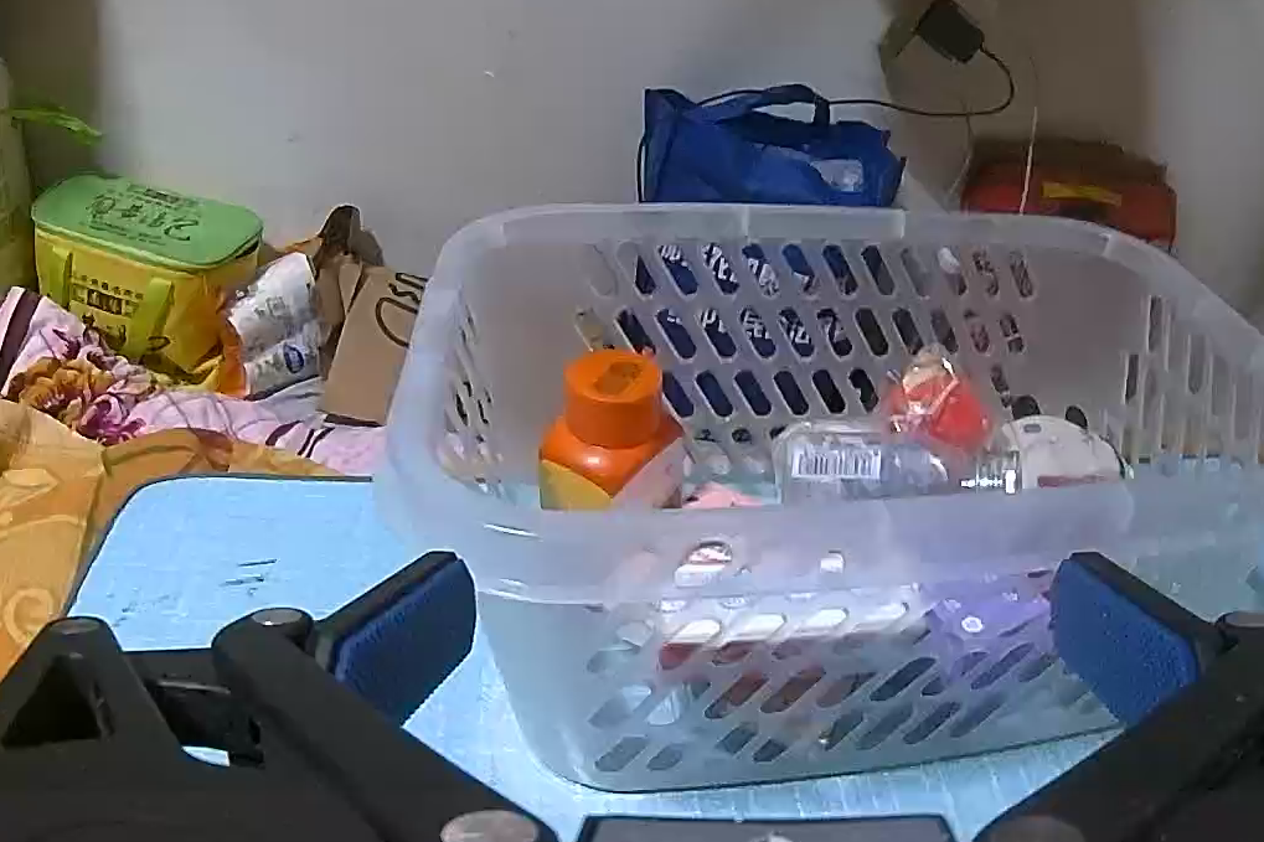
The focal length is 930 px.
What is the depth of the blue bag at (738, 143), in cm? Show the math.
Actual size: about 25.8 cm
Edges: (643, 141), (887, 147)
Size in pixels = sqrt((887 - 643)^2 + (147 - 141)^2) = 244 px
Depth = focal length * actual size / size in pixels = 930 * 25.8 / 244 = 98.3 cm
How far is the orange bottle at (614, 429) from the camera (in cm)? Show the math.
Actual size: about 4.6 cm
Edges: (548, 429), (679, 429)
Size in pixels = 679 - 548 = 131 px
Depth = focal length * actual size / size in pixels = 930 * 4.6 / 131 = 32.7 cm
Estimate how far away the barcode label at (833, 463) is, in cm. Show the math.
Actual size: about 3.0 cm
Edges: (792, 463), (881, 463)
Size in pixels = 881 - 792 = 89 px
Depth = focal length * actual size / size in pixels = 930 * 3.0 / 89 = 31.3 cm
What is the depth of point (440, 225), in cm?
102.2
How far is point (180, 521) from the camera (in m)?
0.347
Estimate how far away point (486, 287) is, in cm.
31.8
